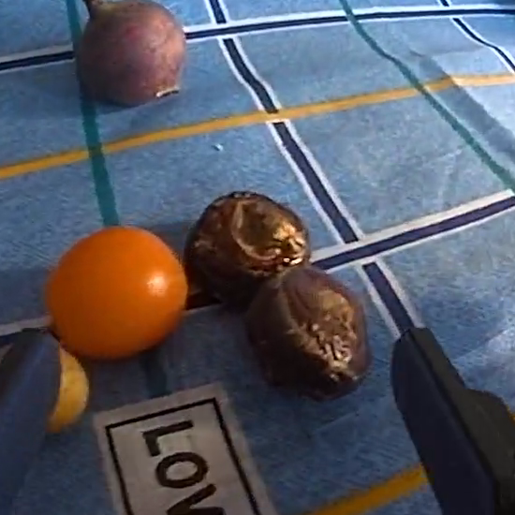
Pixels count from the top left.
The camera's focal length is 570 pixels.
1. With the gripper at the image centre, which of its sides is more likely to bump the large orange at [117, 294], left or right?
Left
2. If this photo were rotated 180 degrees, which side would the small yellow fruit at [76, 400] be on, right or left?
Right
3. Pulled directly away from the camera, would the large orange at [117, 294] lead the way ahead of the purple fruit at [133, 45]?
No
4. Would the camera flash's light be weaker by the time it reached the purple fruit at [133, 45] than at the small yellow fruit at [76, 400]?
Yes
